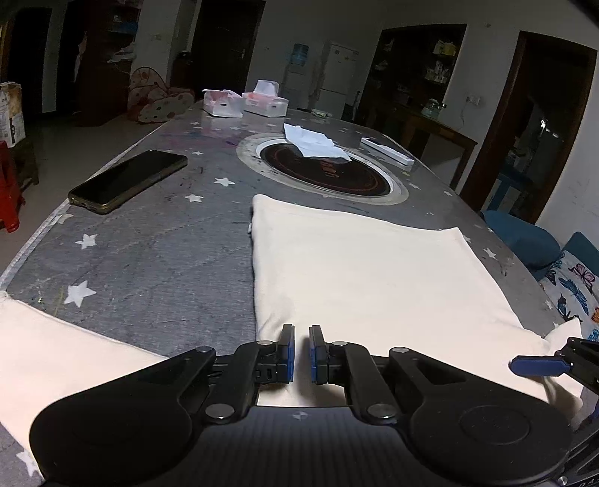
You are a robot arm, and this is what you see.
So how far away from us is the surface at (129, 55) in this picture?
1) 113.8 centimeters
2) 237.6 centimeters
2) 237.6 centimeters
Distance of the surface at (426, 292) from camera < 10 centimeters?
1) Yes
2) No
2) No
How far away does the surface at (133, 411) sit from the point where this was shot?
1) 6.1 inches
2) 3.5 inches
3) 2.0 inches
3) 2.0 inches
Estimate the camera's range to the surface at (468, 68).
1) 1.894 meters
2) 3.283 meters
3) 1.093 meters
1) 1.894 meters
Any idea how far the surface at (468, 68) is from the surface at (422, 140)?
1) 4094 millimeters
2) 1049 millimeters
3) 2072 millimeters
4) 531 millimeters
2) 1049 millimeters
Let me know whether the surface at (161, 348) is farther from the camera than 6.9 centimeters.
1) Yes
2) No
1) Yes
